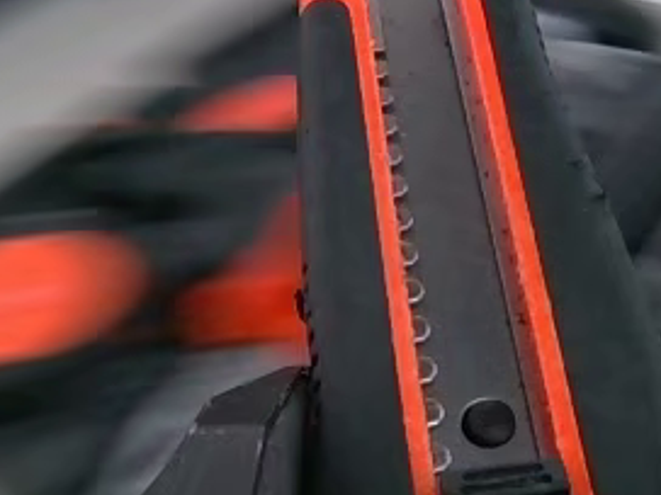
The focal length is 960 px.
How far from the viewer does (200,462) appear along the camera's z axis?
0.250 feet

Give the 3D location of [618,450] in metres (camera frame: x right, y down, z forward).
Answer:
(0.026, 0.018, 0.084)

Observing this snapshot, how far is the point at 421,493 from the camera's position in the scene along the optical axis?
0.277 feet

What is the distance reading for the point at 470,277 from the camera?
4.14 inches

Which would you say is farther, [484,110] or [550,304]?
[484,110]

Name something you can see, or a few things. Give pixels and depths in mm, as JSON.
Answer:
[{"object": "orange-black utility knife", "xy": [433, 251], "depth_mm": 109}]

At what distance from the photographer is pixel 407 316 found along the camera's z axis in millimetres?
102

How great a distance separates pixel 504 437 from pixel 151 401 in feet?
0.407

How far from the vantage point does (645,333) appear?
95 millimetres

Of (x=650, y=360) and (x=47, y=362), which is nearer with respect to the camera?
(x=650, y=360)

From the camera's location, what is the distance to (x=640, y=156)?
248mm

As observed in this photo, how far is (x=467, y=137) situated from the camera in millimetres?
120

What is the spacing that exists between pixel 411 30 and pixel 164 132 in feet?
0.505

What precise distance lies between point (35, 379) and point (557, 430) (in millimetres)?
140

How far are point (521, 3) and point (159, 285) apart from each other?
12.0 centimetres

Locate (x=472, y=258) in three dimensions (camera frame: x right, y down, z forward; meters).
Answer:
(0.016, 0.001, 0.107)

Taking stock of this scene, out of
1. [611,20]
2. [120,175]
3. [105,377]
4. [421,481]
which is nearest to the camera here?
[421,481]

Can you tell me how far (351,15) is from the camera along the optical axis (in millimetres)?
140
